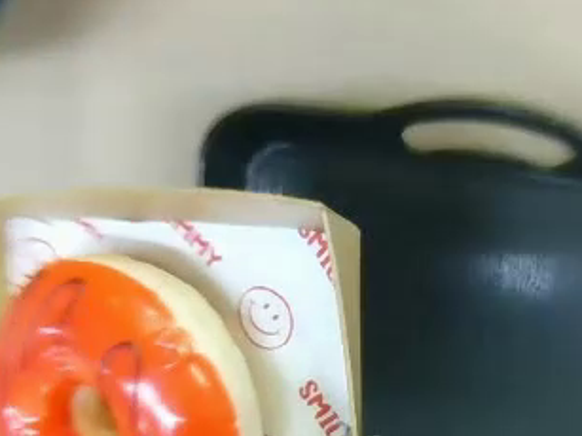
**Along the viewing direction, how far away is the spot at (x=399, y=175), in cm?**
35 cm from the camera.

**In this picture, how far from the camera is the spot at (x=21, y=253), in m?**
That's 0.19 m.

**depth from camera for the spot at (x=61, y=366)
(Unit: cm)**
The depth is 17 cm.

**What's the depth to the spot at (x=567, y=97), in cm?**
Looks like 33 cm.

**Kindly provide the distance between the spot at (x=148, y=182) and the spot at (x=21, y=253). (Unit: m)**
Close to 0.21 m.

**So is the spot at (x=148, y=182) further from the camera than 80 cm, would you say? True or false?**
False

